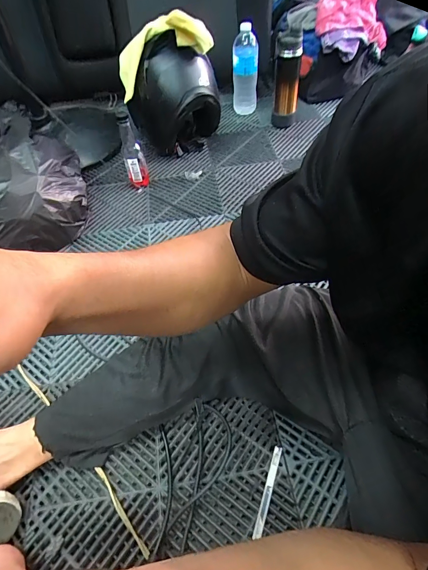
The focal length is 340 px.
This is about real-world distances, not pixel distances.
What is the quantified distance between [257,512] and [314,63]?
1223 mm

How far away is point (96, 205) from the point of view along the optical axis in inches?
36.24

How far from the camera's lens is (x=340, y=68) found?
1.134 meters

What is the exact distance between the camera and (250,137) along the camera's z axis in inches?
42.72

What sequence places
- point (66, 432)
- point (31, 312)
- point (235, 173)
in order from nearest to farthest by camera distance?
point (31, 312), point (66, 432), point (235, 173)

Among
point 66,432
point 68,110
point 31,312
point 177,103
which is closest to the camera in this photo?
point 31,312

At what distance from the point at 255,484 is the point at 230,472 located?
4.1cm

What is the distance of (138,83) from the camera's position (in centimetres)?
87.4

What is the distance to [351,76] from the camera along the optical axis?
1.147 m

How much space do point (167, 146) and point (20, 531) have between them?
91.1 centimetres

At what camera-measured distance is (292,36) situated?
93.4cm

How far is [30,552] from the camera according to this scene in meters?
0.482

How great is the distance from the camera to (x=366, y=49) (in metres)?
1.109

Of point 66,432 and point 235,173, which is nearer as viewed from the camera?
point 66,432

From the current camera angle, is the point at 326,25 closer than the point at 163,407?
No

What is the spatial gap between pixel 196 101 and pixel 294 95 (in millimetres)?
317

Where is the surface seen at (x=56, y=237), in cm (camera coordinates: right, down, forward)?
(-35.0, -10.5, 75.9)

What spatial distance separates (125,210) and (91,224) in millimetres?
94

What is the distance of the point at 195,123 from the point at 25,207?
0.531 m

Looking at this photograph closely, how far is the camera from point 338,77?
1156 mm

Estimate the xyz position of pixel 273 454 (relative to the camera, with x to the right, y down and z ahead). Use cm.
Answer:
(9.4, 26.6, 53.6)

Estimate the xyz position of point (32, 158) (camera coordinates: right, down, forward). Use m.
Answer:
(-0.382, -0.268, 0.719)

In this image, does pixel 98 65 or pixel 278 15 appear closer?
pixel 98 65
